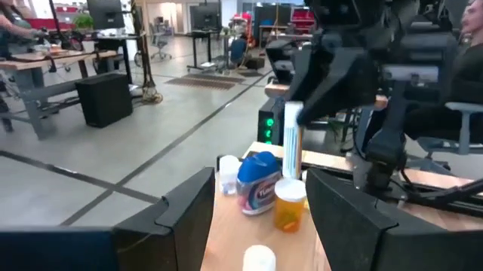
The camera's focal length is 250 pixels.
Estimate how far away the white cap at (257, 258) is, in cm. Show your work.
True span ~ 3.1 cm
Opposite edges: (244, 258), (275, 258)
Span in pixels = 275 - 244 = 31 px
Distance = focal length * true span / span in pixels = 250 * 3.1 / 31 = 25.0 cm
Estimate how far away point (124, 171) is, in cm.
219.2
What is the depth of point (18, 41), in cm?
267.6
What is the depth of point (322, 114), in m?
0.239
